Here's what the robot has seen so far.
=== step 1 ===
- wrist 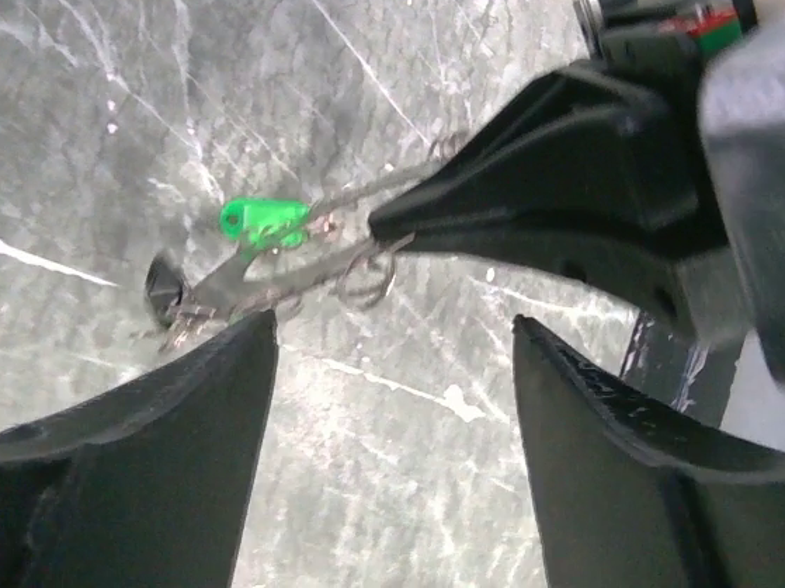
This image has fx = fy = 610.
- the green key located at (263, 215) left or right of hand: Left
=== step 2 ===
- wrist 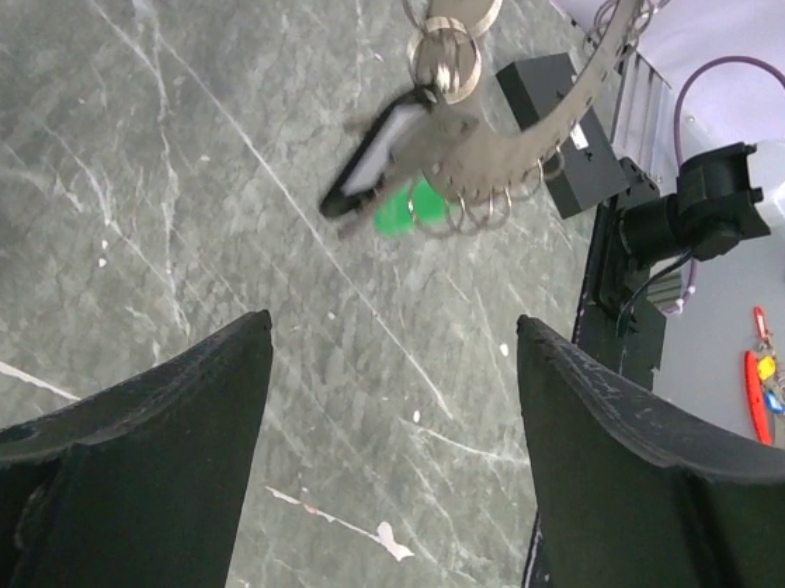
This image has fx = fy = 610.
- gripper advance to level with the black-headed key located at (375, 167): 3.3 cm
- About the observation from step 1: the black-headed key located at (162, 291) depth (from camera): 29.7 cm
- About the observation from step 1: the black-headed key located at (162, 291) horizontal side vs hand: Left
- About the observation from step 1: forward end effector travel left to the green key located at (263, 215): 13.5 cm
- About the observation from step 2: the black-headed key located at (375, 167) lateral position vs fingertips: Left: 0.5 cm
